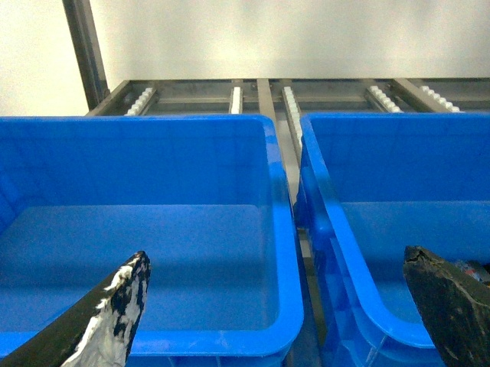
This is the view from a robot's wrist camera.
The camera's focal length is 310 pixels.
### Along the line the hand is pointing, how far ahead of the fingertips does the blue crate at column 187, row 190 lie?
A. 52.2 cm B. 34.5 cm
B

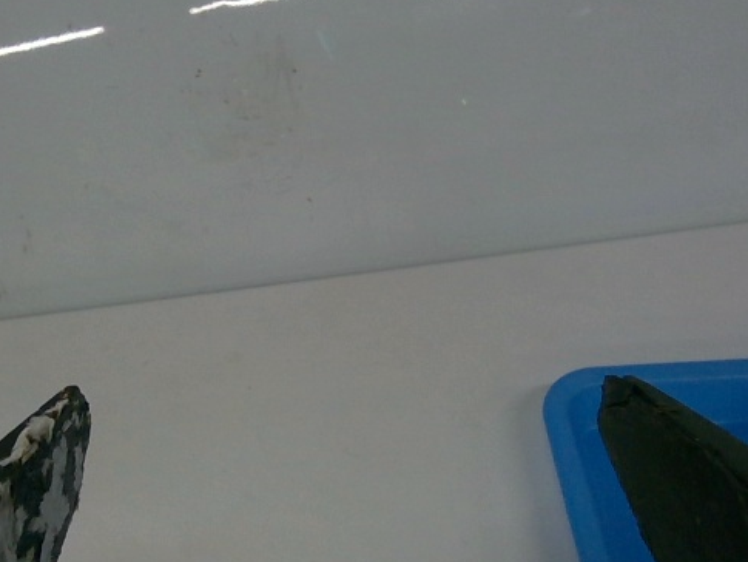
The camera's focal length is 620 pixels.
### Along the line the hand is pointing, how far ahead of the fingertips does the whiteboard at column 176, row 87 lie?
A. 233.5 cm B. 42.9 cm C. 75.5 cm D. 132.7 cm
B

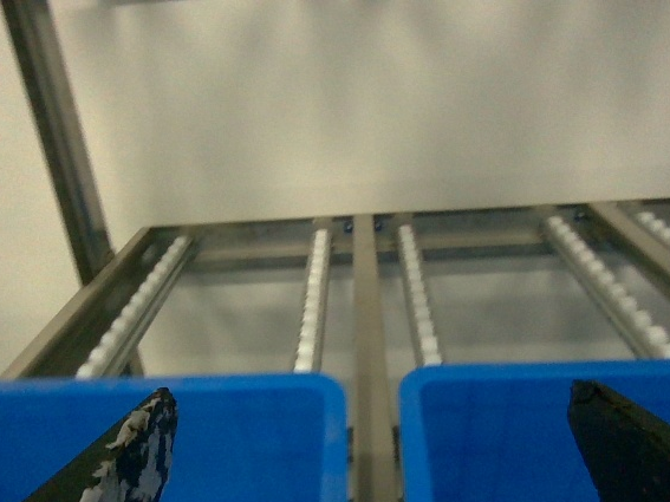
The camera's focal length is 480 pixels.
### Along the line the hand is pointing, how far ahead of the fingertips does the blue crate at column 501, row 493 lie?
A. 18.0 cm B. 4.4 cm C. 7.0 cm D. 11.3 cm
A

